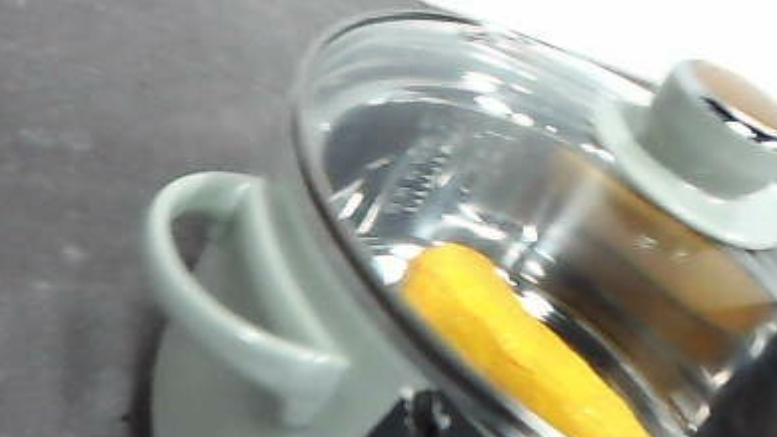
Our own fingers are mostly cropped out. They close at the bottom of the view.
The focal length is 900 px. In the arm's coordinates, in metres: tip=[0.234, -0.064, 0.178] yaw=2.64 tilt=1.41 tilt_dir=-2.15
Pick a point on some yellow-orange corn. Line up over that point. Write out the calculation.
Yellow-orange corn: at (530, 360)
Going straight down, the gripper lands: below the picture
Gap right in the picture ≈ 0.082 m
Gap up in the picture ≈ 0.154 m
Picture right, in the arm's axes = (cos(yaw), sin(yaw)) = (cos(2.64), sin(2.64)) = (-0.877, 0.481)
Picture up, in the arm's axes = (-sin(yaw), cos(yaw)) = (-0.481, -0.877)
Move = gap right × picture right + gap up × picture up = 0.082 × (-0.877, 0.481) + 0.154 × (-0.481, -0.877) = (-0.146, -0.096) m
Target = tip + move = (0.234, -0.064) + (-0.146, -0.096) = (0.088, -0.160) m
Distance to move = √((-0.146)² + (-0.096)²) = 0.175 m
Lined up before moving (within 0.02 m)? 0.175 ≥ 0.02, so no
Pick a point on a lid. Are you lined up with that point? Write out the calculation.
Lid: at (610, 278)
Going straight down, the gripper lands: below the picture
Gap right in the picture ≈ 0.129 m
Gap up in the picture ≈ 0.233 m
Picture right, in the arm's axes = (cos(yaw), sin(yaw)) = (cos(2.64), sin(2.64)) = (-0.877, 0.481)
Picture up, in the arm's axes = (-sin(yaw), cos(yaw)) = (-0.481, -0.877)
Move = gap right × picture right + gap up × picture up = 0.129 × (-0.877, 0.481) + 0.233 × (-0.481, -0.877) = (-0.225, -0.142) m
Target = tip + move = (0.234, -0.064) + (-0.225, -0.142) = (0.009, -0.206) m
Distance to move = √((-0.225)² + (-0.142)²) = 0.266 m
Lined up (within 0.02 m)? 0.266 ≥ 0.02, so no
